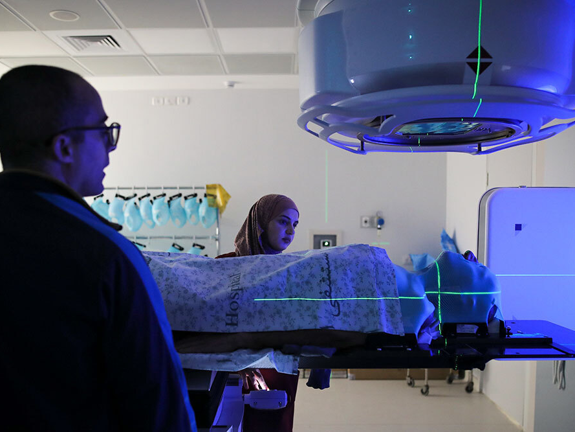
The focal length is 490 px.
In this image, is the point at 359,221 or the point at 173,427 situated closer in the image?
the point at 173,427

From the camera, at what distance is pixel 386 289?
1545 mm

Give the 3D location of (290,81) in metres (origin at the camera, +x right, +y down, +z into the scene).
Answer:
(0.03, -1.17, 4.29)

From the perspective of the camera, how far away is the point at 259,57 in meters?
3.77

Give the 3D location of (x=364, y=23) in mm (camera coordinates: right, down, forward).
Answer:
(156, -390, 1006)

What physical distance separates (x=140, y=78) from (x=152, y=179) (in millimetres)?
875

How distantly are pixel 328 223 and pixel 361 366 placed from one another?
10.0 feet

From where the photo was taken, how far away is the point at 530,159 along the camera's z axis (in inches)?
122

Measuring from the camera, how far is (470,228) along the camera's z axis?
387 centimetres

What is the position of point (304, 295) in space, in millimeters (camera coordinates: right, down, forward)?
(51, 243, 1520)

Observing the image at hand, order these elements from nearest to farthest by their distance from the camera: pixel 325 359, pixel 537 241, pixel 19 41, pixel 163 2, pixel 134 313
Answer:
1. pixel 134 313
2. pixel 325 359
3. pixel 537 241
4. pixel 163 2
5. pixel 19 41

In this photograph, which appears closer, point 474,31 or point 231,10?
point 474,31

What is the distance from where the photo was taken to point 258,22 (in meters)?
3.11

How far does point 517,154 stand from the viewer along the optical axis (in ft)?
10.6

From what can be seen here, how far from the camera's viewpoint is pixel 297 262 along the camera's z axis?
5.17 ft

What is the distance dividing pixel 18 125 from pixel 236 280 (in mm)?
917

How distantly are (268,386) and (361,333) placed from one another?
33.1 inches

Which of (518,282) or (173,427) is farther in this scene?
(518,282)

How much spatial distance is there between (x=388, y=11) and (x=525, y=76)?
29 centimetres

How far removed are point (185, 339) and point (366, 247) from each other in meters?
0.65

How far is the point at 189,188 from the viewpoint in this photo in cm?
434

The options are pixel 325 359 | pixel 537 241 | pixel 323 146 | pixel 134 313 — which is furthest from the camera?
pixel 323 146

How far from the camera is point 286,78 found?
4.24 metres
